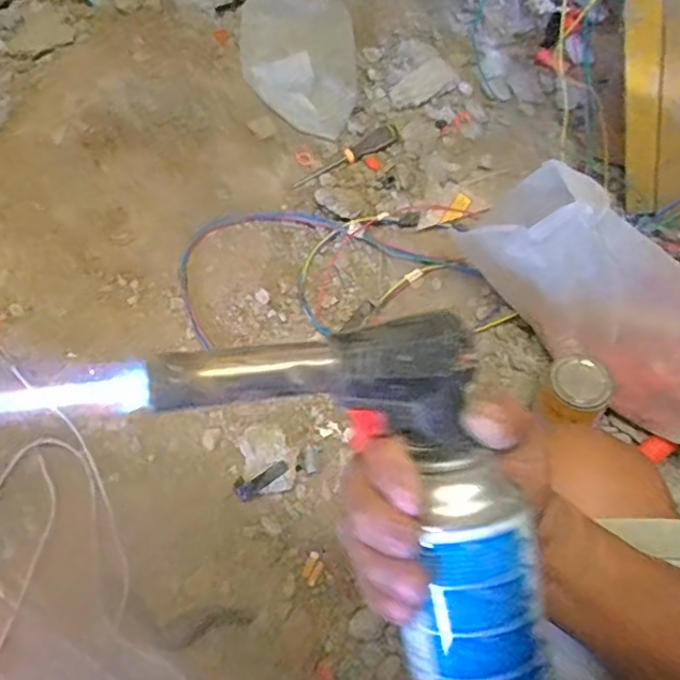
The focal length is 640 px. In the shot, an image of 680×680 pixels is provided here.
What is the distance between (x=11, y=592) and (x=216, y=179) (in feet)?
2.09

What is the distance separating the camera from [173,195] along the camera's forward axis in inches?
38.54

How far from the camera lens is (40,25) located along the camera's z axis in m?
1.22

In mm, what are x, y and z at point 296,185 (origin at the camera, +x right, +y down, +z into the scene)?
(-72, -255, 1051)

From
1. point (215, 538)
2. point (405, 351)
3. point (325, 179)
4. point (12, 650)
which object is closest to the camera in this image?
point (405, 351)

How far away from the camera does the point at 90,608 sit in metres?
0.73

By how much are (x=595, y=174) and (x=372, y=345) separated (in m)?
0.98

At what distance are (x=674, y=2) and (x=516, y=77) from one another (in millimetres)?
442

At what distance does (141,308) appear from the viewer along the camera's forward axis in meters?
0.93

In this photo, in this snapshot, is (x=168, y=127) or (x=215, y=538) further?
(x=168, y=127)

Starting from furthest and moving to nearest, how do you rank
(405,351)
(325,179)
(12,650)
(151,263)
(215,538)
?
(325,179), (151,263), (215,538), (12,650), (405,351)

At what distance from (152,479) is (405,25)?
968mm

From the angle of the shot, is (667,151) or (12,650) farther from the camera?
(667,151)

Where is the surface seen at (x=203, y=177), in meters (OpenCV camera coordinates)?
(-0.215, -0.256, 1.006)

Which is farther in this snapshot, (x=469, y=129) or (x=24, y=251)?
(x=469, y=129)

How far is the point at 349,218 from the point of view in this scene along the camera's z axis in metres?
1.02

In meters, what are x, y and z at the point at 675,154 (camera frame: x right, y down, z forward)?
(0.504, -0.278, 0.960)

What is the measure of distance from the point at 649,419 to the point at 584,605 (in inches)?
21.89

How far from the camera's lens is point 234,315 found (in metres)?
0.95

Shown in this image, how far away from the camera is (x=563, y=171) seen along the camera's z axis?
74.4 centimetres

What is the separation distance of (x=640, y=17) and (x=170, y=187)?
0.68 metres

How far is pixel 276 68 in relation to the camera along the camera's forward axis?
42.76 inches

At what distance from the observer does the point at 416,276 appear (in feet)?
3.26
